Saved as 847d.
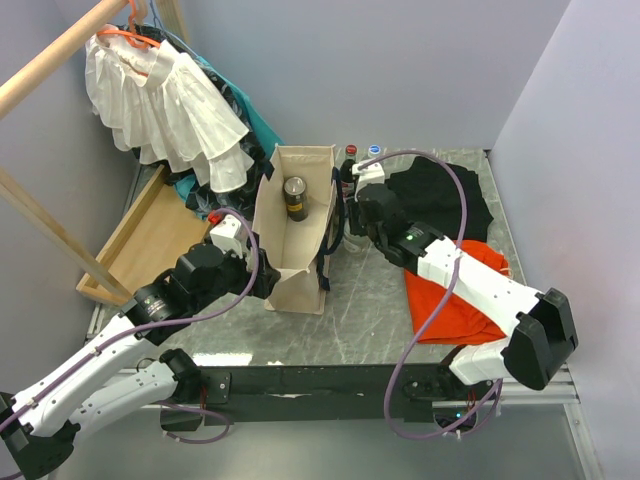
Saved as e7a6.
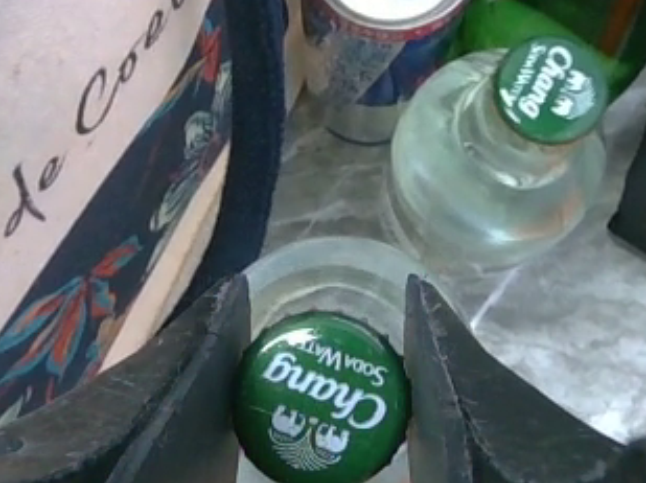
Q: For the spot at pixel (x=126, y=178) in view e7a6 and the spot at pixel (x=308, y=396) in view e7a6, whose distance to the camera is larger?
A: The spot at pixel (x=126, y=178) in view e7a6
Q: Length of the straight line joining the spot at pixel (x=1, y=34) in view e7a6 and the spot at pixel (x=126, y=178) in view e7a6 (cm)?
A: Roughly 8.2 centimetres
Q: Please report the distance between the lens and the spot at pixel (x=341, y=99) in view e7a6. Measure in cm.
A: Roughly 29.7 centimetres
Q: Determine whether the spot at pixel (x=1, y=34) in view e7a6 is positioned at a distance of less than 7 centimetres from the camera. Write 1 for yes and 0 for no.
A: 0
